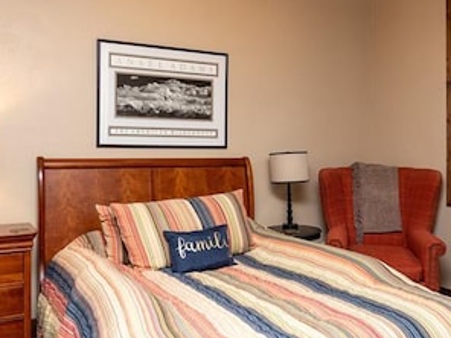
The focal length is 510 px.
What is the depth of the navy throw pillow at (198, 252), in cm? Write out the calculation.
Edges: (168, 253), (230, 246)
Physical span: about 34.0 cm
Span in pixels = sqrt((230 - 168)^2 + (253 - 246)^2) = 62 px
Distance from the camera = focal length * physical span / span in pixels = 510 * 34.0 / 62 = 279.7 cm
